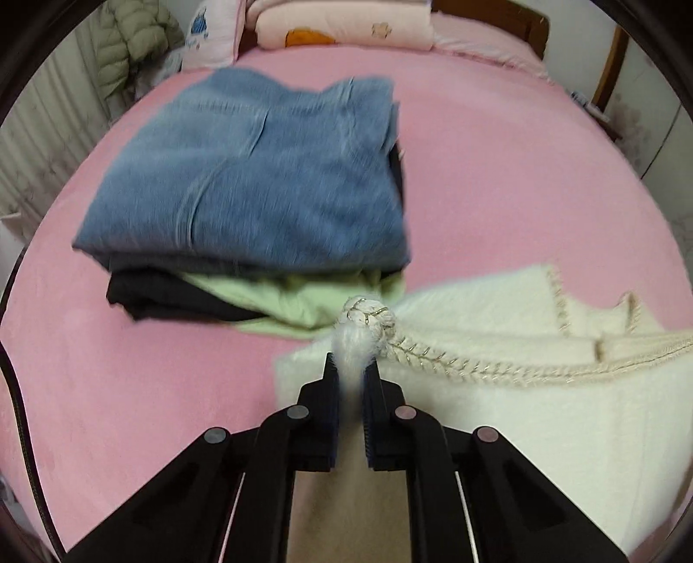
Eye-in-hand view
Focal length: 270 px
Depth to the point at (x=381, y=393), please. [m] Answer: About 0.092 m
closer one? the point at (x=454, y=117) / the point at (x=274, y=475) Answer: The point at (x=274, y=475)
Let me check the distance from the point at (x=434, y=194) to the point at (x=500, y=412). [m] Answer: About 0.204 m
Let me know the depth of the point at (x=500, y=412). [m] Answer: About 0.142 m
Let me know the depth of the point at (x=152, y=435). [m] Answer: About 0.143 m
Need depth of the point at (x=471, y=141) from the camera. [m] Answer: About 0.301 m
